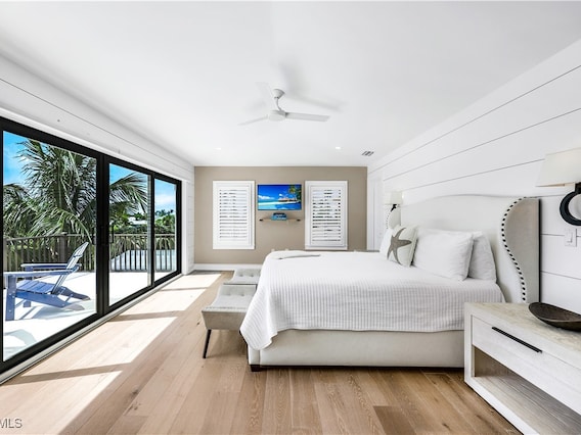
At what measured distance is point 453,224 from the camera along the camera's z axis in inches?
115

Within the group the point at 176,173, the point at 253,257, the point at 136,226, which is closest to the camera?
the point at 136,226

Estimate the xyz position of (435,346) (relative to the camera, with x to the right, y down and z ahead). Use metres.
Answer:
(1.13, 1.01, 2.21)

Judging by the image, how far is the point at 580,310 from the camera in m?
1.88

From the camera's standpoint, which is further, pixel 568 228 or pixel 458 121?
pixel 458 121

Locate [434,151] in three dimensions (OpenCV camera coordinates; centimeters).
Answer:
(178, -83, 352)

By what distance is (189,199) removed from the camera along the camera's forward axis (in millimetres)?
5711

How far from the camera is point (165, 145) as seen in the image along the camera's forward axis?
4263 millimetres

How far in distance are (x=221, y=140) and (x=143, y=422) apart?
343 cm

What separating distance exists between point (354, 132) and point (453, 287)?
237 cm

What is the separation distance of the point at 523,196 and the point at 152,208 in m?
4.59

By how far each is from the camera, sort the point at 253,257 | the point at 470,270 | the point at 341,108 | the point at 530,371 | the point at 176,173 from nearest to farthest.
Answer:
the point at 530,371 → the point at 470,270 → the point at 341,108 → the point at 176,173 → the point at 253,257

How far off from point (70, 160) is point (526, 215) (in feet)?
13.5

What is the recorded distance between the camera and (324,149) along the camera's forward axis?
4724 millimetres

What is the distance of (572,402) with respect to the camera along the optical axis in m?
1.36

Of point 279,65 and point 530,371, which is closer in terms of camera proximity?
point 530,371

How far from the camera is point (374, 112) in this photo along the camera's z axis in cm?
310

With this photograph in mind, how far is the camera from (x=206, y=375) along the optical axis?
2.10 meters

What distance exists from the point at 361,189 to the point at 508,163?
12.3 feet

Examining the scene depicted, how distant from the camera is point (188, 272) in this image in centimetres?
563

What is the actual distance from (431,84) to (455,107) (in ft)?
2.28

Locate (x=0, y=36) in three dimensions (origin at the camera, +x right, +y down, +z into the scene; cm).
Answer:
(-185, -116, 166)
